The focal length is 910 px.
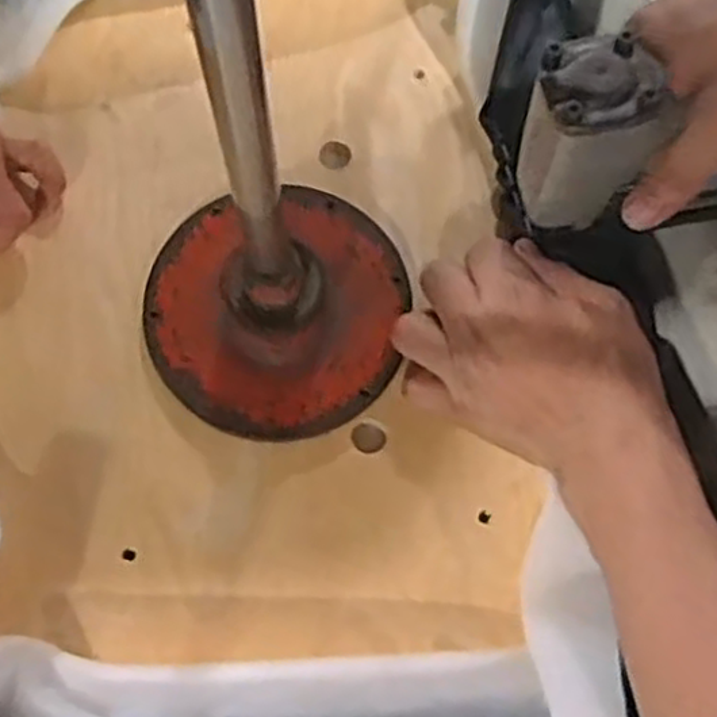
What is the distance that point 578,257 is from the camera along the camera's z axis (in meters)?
0.54

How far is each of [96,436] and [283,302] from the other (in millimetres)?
134

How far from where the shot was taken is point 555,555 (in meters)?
0.47

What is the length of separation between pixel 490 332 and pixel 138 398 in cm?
19.6

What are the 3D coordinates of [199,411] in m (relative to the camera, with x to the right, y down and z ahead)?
(-0.087, 0.030, 0.490)

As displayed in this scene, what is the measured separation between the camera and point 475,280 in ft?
1.54

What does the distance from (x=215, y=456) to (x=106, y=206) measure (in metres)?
0.16

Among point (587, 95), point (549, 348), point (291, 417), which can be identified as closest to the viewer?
point (587, 95)

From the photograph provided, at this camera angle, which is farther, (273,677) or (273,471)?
(273,471)

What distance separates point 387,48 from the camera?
57.1cm

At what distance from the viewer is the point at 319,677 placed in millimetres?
446

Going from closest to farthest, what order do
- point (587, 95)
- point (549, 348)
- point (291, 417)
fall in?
point (587, 95), point (549, 348), point (291, 417)

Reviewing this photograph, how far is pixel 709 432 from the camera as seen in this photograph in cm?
48.6

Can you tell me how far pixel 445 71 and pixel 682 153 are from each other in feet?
0.64

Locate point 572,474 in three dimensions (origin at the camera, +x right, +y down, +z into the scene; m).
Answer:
(0.102, 0.056, 0.439)

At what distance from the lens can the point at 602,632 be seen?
448 millimetres

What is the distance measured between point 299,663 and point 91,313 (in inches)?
8.82

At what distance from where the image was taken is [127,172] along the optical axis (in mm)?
533

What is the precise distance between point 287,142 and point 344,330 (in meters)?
0.12

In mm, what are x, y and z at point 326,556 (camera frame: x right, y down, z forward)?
(-18, 108, 485)

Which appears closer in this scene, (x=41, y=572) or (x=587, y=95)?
(x=587, y=95)

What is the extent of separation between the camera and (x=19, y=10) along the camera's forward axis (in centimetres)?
53.5

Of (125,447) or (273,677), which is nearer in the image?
(273,677)
